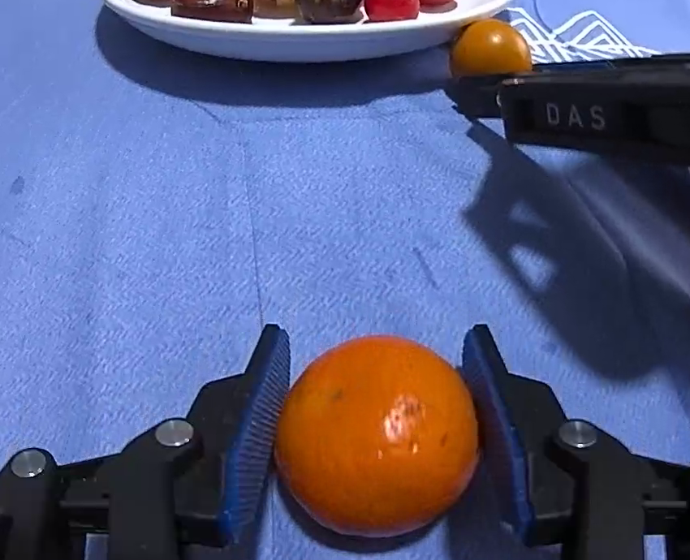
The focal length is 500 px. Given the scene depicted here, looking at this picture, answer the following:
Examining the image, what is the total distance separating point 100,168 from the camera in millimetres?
178

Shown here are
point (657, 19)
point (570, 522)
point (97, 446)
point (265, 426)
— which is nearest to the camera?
point (570, 522)

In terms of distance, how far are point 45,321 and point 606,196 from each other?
213 millimetres

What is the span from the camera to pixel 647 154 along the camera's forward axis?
9.8cm

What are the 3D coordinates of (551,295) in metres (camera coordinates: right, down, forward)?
(0.068, 0.006, 0.155)

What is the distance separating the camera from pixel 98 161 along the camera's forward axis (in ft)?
0.593

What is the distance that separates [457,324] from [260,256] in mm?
65

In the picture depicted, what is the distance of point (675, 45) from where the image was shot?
0.886ft

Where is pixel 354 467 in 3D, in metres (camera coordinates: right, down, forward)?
(0.001, 0.036, 0.091)

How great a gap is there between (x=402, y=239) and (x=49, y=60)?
22.0 centimetres

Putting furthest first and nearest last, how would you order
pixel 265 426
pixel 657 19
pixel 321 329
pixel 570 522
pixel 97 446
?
pixel 657 19 → pixel 321 329 → pixel 97 446 → pixel 265 426 → pixel 570 522

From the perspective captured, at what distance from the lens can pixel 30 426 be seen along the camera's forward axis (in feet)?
0.399

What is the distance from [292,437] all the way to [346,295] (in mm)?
61

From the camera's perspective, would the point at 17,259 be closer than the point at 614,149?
No

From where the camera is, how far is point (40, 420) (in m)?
0.123

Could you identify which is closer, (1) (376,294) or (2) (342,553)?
(2) (342,553)

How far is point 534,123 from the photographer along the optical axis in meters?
0.125

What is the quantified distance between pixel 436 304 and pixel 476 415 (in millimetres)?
52

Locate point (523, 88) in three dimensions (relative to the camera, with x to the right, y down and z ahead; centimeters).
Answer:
(4.9, -5.2, 12.3)

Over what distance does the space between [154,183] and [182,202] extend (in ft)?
0.054

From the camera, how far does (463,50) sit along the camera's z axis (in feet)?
0.640

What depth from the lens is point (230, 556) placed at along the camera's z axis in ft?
0.357

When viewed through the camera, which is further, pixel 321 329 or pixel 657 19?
pixel 657 19
